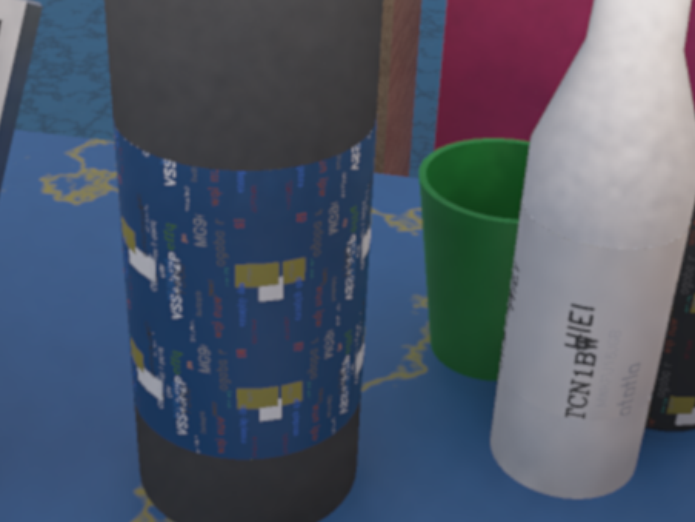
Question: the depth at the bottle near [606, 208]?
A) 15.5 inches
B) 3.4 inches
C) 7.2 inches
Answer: A)

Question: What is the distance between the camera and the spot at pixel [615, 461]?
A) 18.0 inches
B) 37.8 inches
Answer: A)

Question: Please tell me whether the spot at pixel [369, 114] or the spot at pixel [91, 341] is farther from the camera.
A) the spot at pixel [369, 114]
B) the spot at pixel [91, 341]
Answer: B)

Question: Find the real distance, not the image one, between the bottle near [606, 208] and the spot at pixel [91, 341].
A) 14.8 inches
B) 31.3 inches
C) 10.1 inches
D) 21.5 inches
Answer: C)

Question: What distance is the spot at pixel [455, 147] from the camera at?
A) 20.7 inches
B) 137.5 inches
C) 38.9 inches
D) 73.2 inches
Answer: A)

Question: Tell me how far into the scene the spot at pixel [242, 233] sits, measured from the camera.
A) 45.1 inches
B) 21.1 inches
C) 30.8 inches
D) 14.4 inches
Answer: D)

